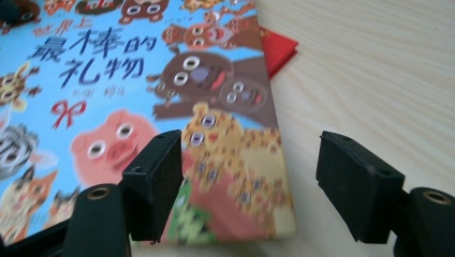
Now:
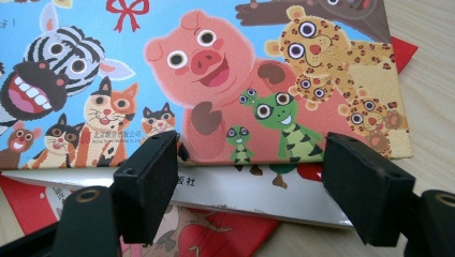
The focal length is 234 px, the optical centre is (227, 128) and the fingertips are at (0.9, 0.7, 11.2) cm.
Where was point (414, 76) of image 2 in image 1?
[298, 65]
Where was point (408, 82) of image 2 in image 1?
[291, 70]
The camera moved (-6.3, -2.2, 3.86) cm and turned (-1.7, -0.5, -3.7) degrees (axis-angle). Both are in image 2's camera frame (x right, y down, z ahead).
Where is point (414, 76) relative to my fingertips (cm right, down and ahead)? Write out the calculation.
In image 1: (298, 65)
Lens distortion: small
Without the rotation = (298, 65) rotated by (1.7, 0.5, 3.7) degrees = (305, 62)
Disparity in x = 305 − 414 = -109 px
Pixels from centre = 305 − 227 = 78 px
Depth = (focal length × move right − pixels from centre × move ahead) ÷ disparity = (234 × (-6.3) − 78 × 3.86) ÷ (-109) = (-1474.2 − 301.08) ÷ (-109) = -1775.28 ÷ (-109) = 16.3 cm
Right of the camera ≈ 13.2 cm
Down from the camera ≈ -3.6 cm
Offset = (right, down, depth) − fingertips = (13.2, -3.6, 16.3) − (0.9, 0.7, 11.2) = (12.3, -4.3, 5.1) cm
Between the fingers? no
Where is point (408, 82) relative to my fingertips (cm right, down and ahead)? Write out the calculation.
In image 1: (291, 70)
Lens distortion: small
Without the rotation = (291, 70) rotated by (1.7, 0.5, 3.7) degrees = (298, 67)
Disparity in x = 298 − 408 = -110 px
Pixels from centre = 298 − 227 = 71 px
Depth = (focal length × move right − pixels from centre × move ahead) ÷ disparity = (234 × (-6.3) − 71 × 3.86) ÷ (-110) = (-1474.2 − 274.06) ÷ (-110) = -1748.26 ÷ (-110) = 15.9 cm
Right of the camera ≈ 12.5 cm
Down from the camera ≈ -3.1 cm
Offset = (right, down, depth) − fingertips = (12.5, -3.1, 15.9) − (0.9, 0.7, 11.2) = (11.6, -3.8, 4.7) cm
Between the fingers? no
